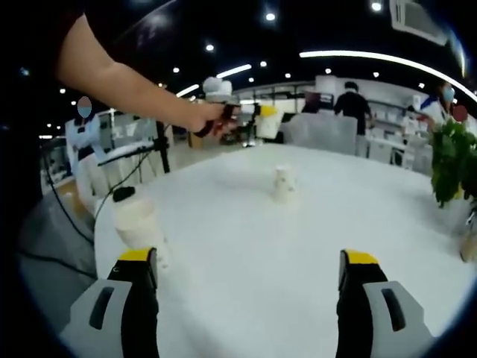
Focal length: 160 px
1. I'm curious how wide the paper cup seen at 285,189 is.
About 6 centimeters.
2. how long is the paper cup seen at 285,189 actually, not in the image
About 9 centimeters.
